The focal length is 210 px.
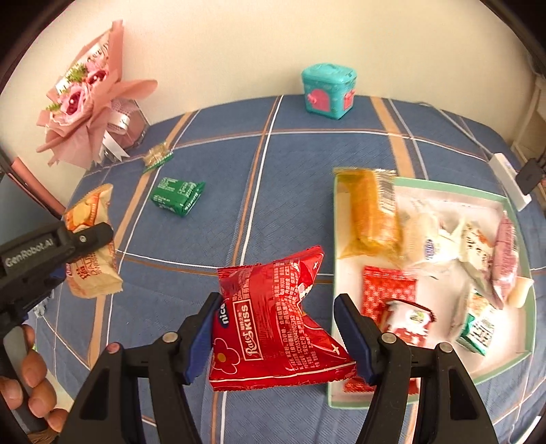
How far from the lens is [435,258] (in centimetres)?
13.8

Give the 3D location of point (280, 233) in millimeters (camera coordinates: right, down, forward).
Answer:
(4, -7, 233)

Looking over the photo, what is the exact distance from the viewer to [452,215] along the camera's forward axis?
7.91 inches

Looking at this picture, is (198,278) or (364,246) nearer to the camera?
(364,246)

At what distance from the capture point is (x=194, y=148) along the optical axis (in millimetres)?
334

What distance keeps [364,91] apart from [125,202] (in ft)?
1.750

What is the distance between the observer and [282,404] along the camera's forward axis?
6.02 inches

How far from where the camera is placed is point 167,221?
270 millimetres

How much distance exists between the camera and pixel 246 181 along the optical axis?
0.273m

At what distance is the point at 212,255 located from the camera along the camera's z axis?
23.5cm

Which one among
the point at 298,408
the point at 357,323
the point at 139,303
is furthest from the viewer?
the point at 139,303

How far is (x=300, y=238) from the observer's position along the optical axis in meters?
0.225

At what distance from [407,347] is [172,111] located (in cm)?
61.0

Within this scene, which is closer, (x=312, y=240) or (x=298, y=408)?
(x=298, y=408)

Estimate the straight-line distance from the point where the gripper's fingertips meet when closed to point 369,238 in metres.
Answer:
0.094

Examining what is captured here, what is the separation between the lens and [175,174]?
313mm

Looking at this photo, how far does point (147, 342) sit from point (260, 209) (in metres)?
0.218

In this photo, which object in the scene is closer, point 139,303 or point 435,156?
point 139,303

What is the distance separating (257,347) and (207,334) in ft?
0.077

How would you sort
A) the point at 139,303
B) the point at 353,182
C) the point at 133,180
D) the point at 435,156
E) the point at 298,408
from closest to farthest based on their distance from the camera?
the point at 298,408 < the point at 353,182 < the point at 139,303 < the point at 435,156 < the point at 133,180

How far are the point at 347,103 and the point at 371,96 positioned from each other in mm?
120

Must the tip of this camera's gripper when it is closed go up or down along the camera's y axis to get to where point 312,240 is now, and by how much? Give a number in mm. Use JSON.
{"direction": "up", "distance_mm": 36}

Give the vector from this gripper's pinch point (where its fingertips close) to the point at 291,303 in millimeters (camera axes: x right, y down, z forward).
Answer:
(5, -8, -37)

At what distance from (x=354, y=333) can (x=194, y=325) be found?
0.228 feet

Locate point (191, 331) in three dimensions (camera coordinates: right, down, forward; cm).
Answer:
(-3.6, 3.8, 7.7)

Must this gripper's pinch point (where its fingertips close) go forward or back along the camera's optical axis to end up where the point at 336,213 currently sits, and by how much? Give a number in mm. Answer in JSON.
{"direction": "forward", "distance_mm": 68}

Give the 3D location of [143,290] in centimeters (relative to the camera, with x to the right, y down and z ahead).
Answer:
(-17.5, 6.6, 22.9)
